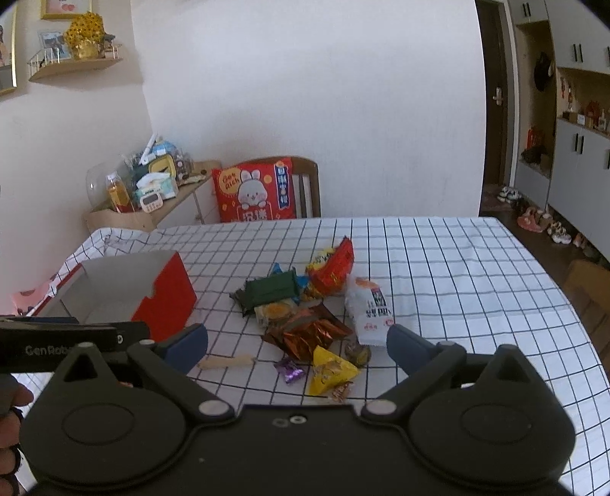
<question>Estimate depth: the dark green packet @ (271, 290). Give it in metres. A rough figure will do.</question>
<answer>~0.43 m.</answer>
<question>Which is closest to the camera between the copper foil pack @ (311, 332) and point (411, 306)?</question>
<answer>The copper foil pack @ (311, 332).</answer>
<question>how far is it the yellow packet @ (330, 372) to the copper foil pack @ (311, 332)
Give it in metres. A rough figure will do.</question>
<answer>~0.06 m.</answer>
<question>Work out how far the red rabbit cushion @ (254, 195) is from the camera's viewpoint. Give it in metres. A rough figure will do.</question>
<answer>~1.19 m.</answer>
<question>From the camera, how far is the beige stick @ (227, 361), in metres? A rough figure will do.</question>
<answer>~0.38 m.</answer>
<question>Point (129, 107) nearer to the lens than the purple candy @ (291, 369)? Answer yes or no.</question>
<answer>No.</answer>
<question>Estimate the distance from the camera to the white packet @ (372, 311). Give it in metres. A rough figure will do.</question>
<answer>~0.37 m.</answer>
